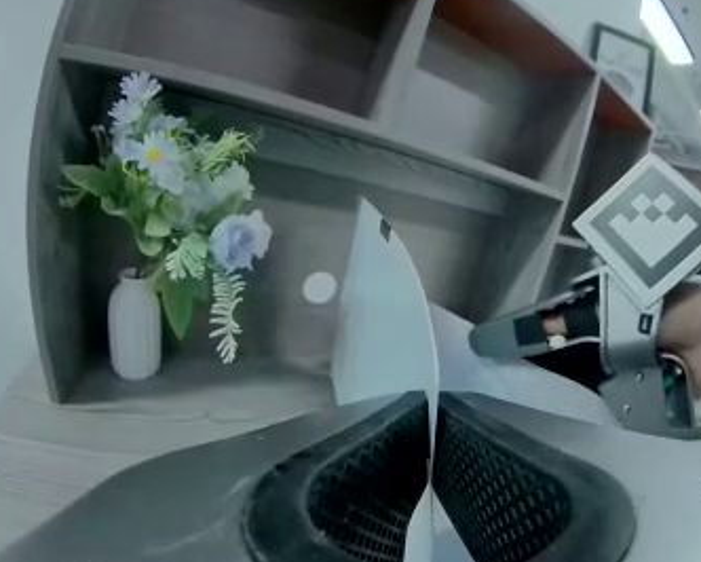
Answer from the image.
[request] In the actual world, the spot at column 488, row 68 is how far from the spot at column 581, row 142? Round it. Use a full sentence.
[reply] The actual distance between the spot at column 488, row 68 and the spot at column 581, row 142 is close to 19 centimeters.
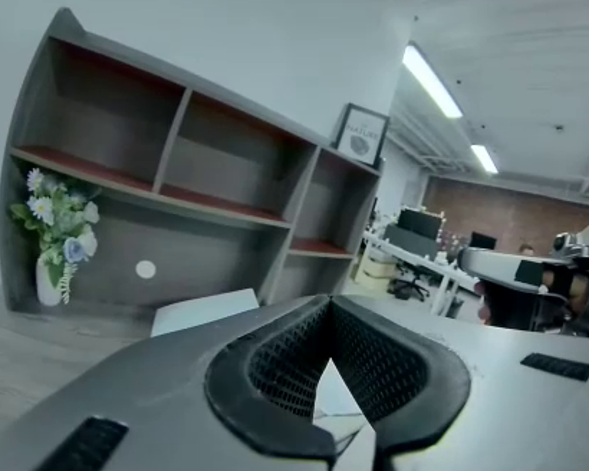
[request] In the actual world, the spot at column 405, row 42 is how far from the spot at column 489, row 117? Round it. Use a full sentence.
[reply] The actual distance between the spot at column 405, row 42 and the spot at column 489, row 117 is close to 267 centimeters.
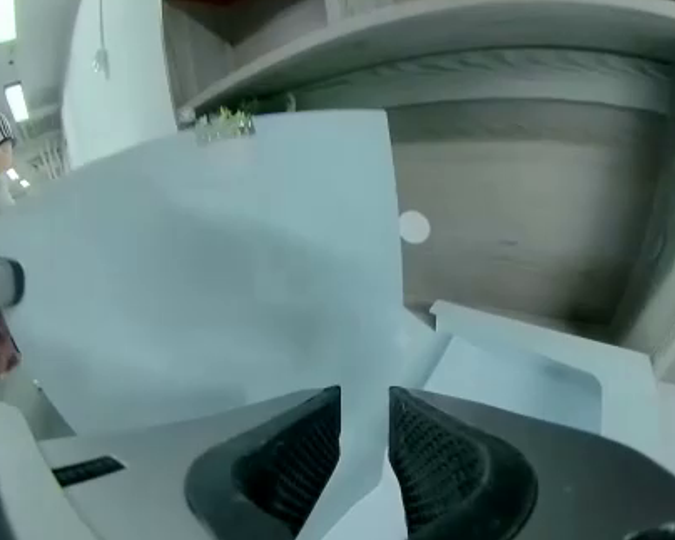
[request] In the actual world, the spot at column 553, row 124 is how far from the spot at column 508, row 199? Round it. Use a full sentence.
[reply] The actual distance between the spot at column 553, row 124 and the spot at column 508, row 199 is close to 10 centimeters.
